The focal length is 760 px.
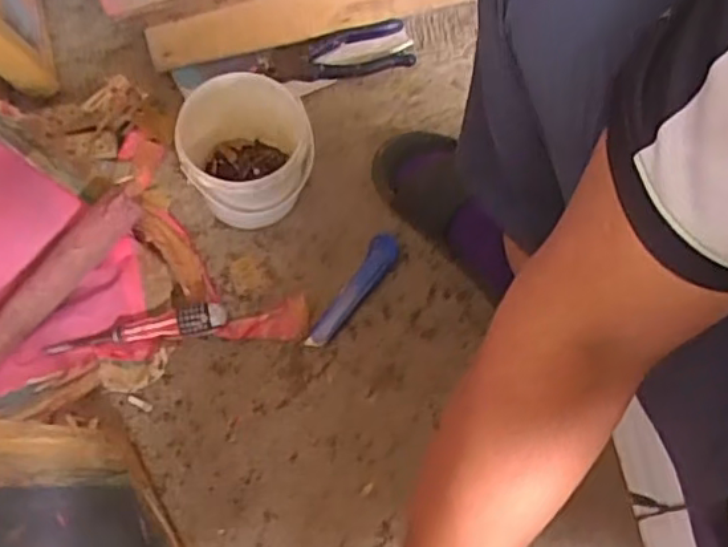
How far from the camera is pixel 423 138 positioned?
81.7cm

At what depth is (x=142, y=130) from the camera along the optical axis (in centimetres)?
81.7

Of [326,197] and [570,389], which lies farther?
[326,197]

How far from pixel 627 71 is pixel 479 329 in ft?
1.430

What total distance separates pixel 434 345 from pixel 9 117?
1.562 ft

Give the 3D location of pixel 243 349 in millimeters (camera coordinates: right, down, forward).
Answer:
(-121, 77, 766)

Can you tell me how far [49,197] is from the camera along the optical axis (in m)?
0.766

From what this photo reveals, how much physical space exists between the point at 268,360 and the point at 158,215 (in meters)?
0.190

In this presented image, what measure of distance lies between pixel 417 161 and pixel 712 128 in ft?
1.633

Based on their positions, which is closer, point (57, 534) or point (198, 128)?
point (57, 534)

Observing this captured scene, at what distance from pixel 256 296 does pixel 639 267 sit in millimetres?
505

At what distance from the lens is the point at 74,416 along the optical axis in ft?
2.385

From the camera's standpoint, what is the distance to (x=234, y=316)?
0.778 metres

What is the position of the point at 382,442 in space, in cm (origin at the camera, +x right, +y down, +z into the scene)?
(1.8, 16.9, 76.2)

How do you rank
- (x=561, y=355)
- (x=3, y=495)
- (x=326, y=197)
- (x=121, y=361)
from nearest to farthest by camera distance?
(x=561, y=355) → (x=3, y=495) → (x=121, y=361) → (x=326, y=197)

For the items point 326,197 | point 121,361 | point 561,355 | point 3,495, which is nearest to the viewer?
point 561,355

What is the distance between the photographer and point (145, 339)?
745mm

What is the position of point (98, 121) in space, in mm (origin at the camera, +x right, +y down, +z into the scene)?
(-280, -160, 804)

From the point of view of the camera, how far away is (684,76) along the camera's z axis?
1.019 feet

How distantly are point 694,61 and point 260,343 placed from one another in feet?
1.775

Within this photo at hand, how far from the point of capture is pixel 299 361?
2.522ft

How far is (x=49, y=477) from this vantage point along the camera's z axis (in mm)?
541
